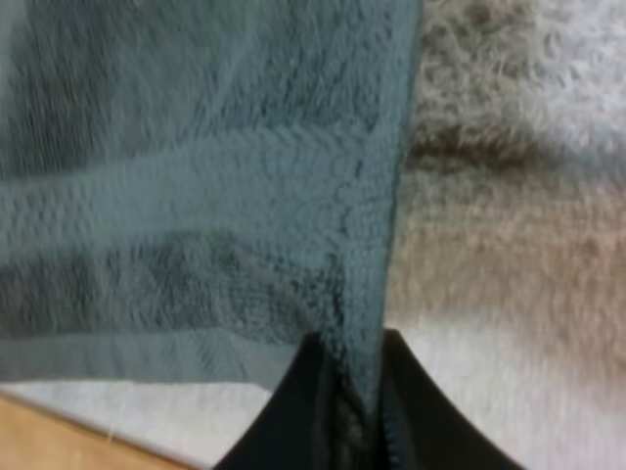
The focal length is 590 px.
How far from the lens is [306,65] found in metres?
0.12

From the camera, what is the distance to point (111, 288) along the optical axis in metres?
0.18

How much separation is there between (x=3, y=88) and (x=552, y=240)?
16.1 centimetres

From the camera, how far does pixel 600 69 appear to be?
126mm

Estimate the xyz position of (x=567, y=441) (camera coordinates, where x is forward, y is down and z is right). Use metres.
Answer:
(0.155, 0.051, 0.064)

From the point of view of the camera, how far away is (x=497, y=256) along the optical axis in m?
0.15

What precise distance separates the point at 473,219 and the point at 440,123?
2.5cm

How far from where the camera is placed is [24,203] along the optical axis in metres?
0.19

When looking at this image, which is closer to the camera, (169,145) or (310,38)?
(310,38)

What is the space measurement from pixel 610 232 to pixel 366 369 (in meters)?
0.08

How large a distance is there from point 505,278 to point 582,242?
2.1cm

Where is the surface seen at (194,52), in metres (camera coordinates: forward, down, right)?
(0.143, -0.046, -0.030)

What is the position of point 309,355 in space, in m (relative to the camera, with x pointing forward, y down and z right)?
(0.084, 0.016, -0.001)

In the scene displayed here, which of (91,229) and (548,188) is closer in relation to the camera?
(548,188)

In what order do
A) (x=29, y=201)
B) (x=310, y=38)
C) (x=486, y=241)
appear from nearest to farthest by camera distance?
(x=310, y=38) → (x=486, y=241) → (x=29, y=201)

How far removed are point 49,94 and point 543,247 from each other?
141 millimetres

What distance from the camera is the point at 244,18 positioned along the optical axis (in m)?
0.14

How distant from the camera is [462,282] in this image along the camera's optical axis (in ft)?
0.52

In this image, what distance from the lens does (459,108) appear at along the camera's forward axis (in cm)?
14.4

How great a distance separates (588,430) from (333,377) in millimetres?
98

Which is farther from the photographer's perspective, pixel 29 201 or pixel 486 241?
pixel 29 201

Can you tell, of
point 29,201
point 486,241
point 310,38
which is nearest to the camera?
point 310,38

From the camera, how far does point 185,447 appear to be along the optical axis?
187 mm
